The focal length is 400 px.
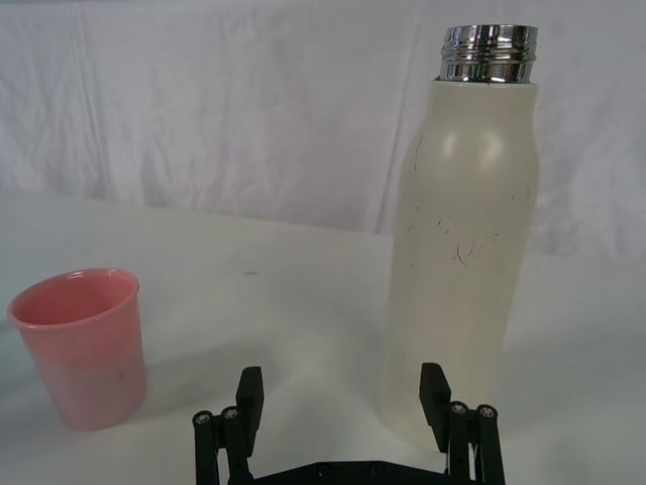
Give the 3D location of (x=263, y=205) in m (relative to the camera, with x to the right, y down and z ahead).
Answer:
(-0.101, -0.070, 0.645)

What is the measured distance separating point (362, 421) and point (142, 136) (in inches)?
23.82

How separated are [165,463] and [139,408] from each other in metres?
0.050

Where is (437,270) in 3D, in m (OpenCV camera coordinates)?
(0.054, 0.010, 0.191)

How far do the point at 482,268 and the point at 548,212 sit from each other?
1.375 feet

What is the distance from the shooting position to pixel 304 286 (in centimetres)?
41.2

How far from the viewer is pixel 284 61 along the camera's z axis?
21.82 inches

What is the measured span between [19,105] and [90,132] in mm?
155

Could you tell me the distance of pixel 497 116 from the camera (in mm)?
166

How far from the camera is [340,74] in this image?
538mm

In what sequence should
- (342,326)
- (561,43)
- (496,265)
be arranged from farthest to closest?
(561,43)
(342,326)
(496,265)

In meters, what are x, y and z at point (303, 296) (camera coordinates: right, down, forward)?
(-0.022, 0.047, 0.393)

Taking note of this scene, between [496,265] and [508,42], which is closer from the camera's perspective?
[508,42]

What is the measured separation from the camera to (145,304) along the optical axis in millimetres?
374

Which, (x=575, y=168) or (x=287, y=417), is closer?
(x=287, y=417)

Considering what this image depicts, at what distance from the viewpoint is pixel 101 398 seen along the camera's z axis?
23.3cm

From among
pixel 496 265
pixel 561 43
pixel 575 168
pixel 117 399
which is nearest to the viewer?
pixel 496 265

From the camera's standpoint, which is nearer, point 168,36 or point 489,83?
point 489,83

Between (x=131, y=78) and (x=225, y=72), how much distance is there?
0.169 metres

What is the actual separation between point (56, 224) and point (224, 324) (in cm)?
37.6

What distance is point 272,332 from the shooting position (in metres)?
0.338

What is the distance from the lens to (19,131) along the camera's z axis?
73.6cm

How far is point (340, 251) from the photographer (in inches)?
19.48
